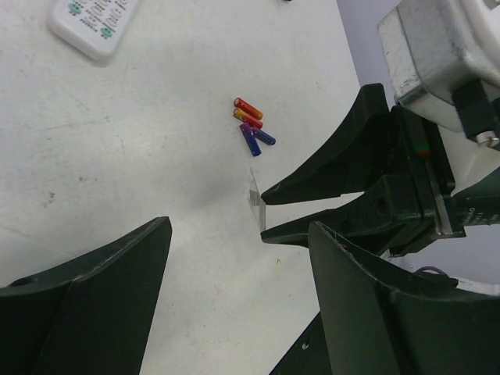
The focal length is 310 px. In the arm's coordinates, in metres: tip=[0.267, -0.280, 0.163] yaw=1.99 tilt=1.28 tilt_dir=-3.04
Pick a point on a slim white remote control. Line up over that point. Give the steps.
Slim white remote control: at (92, 25)
Spot straight below the gripper: (112, 243)
Error right in the picture: about -0.049 m
Error up in the picture: about 0.164 m
Picture right, in the arm's axes = (cos(yaw), sin(yaw)) = (cos(1.99), sin(1.99)) = (-0.407, 0.913)
Picture up, in the arm's axes = (-sin(yaw), cos(yaw)) = (-0.913, -0.407)
Move = error right * picture right + error up * picture up = -0.049 * (-0.407, 0.913) + 0.164 * (-0.913, -0.407) = (-0.130, -0.111) m
New position = tip + move = (0.267, -0.280) + (-0.130, -0.111) = (0.137, -0.391) m
Distance to move = sqrt((-0.130)^2 + (-0.111)^2) = 0.171 m
Lined up to begin with (within 0.02 m)? 0.171 >= 0.02, so no
